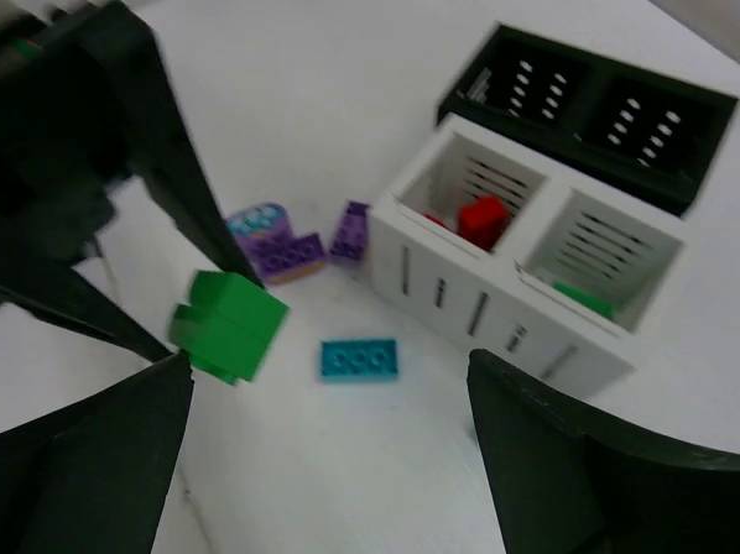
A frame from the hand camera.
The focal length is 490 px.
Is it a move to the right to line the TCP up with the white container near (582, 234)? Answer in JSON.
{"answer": true}

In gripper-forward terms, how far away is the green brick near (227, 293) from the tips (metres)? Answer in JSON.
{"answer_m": 0.053}

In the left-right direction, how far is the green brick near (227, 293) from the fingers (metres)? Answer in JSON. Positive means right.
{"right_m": -0.045}

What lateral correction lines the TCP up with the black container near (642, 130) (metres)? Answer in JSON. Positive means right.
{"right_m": 0.247}

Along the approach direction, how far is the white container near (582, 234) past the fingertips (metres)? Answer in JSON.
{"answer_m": 0.179}

